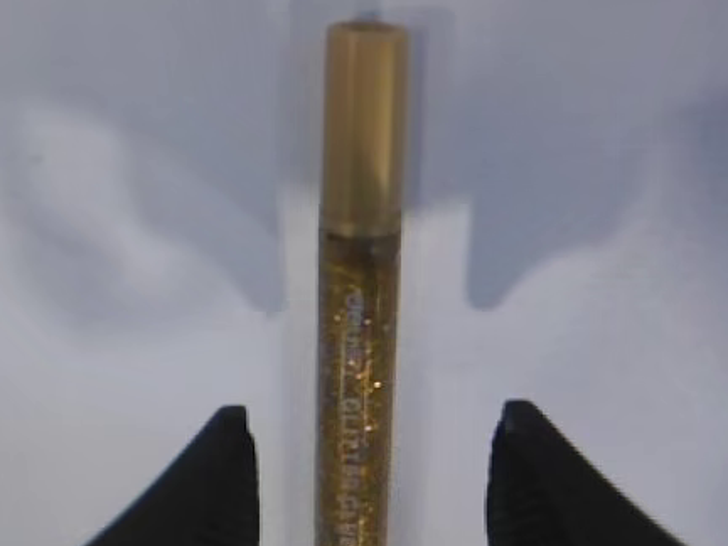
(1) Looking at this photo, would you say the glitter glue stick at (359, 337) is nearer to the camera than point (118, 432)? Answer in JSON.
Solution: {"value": true}
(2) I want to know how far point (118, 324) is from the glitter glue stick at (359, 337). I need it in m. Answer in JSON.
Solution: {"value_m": 0.048}
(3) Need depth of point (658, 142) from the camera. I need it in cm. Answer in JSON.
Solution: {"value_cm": 13.8}
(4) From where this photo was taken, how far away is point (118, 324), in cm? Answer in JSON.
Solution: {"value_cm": 15.8}
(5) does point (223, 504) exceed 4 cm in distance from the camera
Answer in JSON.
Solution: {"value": true}
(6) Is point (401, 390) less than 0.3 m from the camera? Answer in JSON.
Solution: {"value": true}
